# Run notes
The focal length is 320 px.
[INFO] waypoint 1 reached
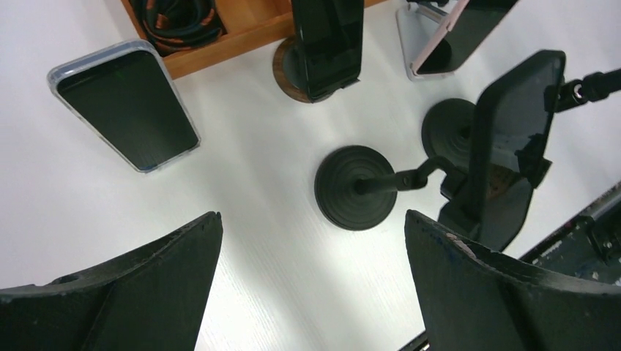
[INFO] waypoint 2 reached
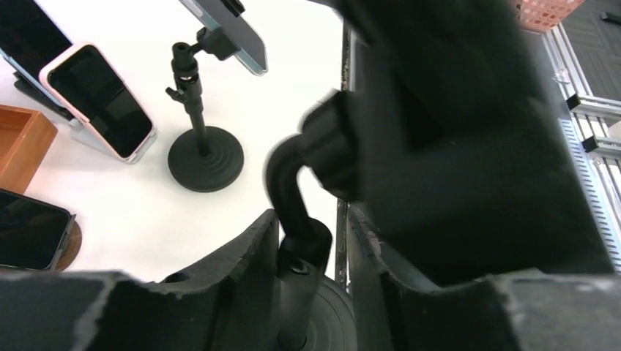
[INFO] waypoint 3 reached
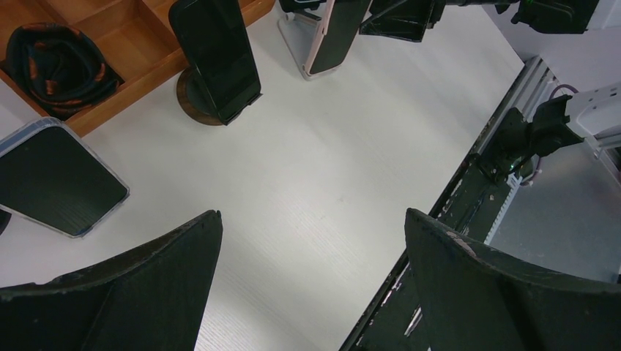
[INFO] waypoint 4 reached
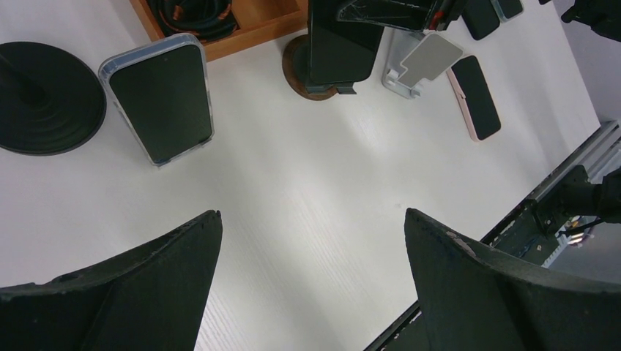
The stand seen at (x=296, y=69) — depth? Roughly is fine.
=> 16 in
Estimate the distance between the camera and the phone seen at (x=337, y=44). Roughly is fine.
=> 13 in
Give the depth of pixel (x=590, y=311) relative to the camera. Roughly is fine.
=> 2 in
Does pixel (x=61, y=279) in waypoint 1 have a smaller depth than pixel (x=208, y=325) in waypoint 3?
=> yes
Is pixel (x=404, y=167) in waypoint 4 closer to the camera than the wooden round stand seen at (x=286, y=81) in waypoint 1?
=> no
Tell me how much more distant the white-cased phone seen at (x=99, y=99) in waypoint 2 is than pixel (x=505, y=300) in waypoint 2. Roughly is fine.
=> 14 in
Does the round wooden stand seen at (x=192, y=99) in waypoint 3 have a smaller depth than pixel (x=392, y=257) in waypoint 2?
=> no
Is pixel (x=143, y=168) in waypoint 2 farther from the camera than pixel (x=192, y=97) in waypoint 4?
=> yes
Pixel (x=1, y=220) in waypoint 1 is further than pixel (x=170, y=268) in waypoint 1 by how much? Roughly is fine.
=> 9 in
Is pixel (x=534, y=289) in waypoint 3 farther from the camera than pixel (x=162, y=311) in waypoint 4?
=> no
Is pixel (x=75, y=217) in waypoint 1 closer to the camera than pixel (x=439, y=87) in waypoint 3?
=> yes
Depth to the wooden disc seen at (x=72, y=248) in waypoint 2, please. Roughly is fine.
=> 16 in
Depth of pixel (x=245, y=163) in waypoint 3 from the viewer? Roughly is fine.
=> 18 in
